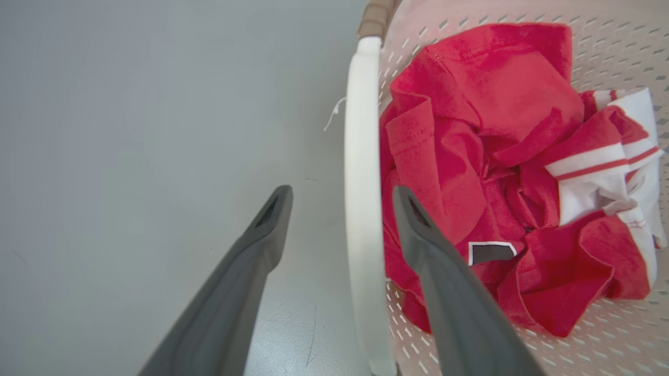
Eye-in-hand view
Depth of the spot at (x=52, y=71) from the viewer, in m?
0.249 metres

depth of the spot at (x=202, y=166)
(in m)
0.245 metres

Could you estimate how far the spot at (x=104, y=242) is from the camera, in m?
0.236 metres

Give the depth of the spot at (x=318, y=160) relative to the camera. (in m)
0.249 metres

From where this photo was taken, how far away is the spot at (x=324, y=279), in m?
0.240 metres

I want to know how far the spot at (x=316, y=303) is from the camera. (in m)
0.239 metres

